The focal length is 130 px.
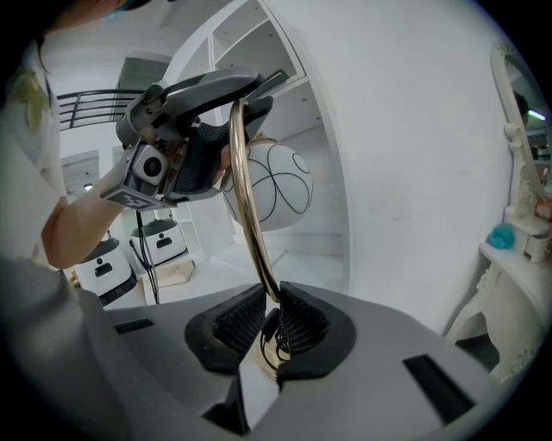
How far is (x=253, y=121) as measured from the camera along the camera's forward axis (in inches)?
3.89

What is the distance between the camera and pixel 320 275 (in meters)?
0.40

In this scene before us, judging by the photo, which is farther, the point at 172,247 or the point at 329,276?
the point at 172,247

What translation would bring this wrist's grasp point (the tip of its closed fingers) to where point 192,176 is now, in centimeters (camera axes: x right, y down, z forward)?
(-7.3, -9.3, 0.2)

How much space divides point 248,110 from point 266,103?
0.052 ft

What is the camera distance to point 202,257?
0.71 metres

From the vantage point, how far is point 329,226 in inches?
19.03

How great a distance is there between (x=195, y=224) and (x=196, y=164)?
0.65m

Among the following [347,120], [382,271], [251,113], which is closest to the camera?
[251,113]

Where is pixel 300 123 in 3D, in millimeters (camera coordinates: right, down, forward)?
(81, -320, 378)

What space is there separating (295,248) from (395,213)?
418 mm

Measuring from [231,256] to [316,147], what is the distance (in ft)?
2.13

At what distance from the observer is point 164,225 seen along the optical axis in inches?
44.54

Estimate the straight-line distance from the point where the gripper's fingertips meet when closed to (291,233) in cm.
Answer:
48.3

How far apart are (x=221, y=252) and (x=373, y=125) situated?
87.5cm

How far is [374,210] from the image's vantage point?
0.917 feet

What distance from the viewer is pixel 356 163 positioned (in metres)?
0.25

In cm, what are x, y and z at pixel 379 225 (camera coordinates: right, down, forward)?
(26.5, 1.8, 28.6)

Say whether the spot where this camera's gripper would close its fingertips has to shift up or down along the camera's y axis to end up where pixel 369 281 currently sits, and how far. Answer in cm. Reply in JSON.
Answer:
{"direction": "down", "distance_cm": 13.0}

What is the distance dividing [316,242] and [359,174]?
1.105ft

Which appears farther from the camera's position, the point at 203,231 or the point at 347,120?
the point at 203,231

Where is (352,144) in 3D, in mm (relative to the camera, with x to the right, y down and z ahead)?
(167, -164, 241)

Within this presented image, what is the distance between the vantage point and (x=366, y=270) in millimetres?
306

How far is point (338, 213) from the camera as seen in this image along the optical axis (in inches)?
17.83

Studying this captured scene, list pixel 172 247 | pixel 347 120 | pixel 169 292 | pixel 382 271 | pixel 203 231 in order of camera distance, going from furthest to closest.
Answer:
pixel 172 247 → pixel 203 231 → pixel 169 292 → pixel 382 271 → pixel 347 120

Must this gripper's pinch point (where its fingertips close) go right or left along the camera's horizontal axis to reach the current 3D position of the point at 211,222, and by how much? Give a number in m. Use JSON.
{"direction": "left", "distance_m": 0.378}

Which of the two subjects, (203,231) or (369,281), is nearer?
(369,281)
